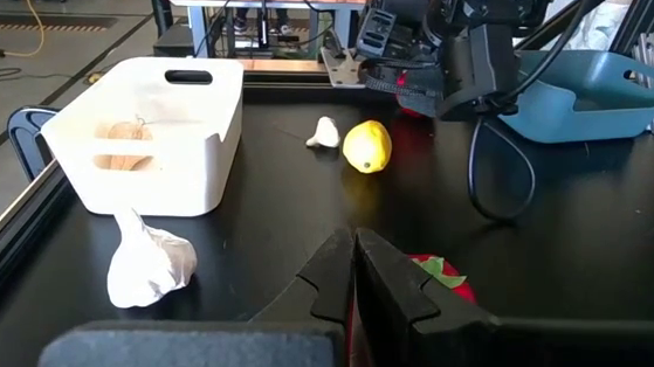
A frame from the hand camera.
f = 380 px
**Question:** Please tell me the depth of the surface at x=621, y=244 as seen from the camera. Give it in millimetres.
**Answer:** About 341mm

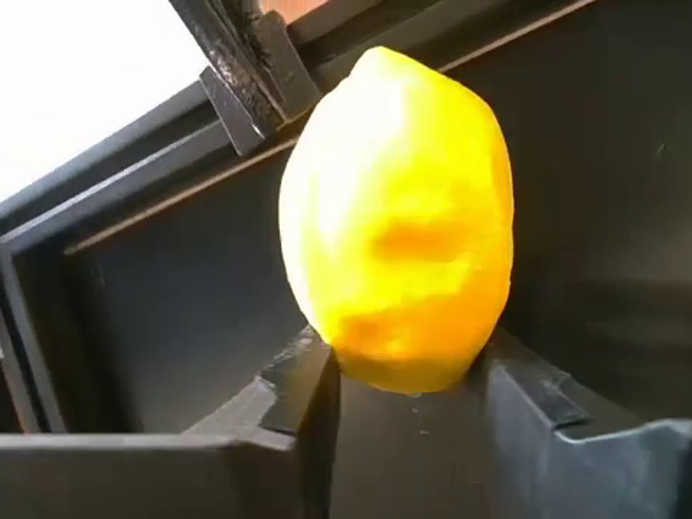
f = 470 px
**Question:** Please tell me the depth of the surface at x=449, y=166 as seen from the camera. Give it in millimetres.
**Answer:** About 80mm

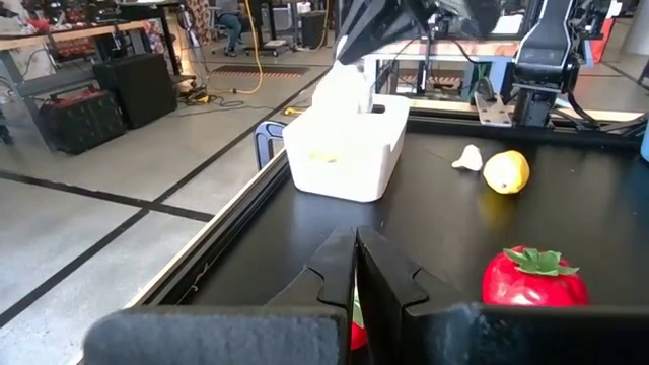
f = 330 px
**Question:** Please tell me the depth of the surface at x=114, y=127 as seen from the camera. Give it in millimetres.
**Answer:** About 2942mm

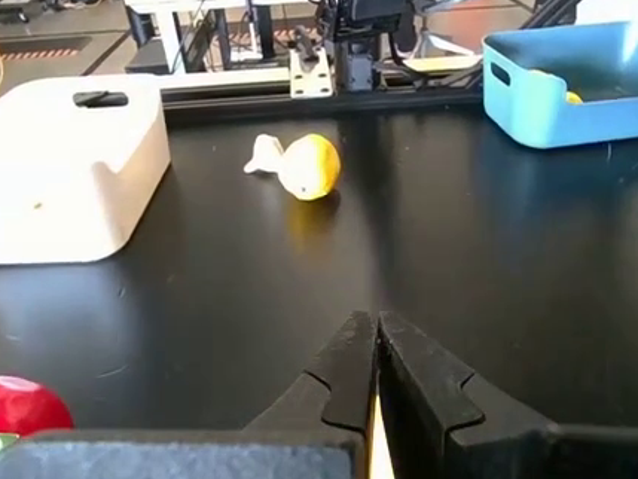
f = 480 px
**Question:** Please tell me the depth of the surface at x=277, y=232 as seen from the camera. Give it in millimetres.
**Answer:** About 393mm

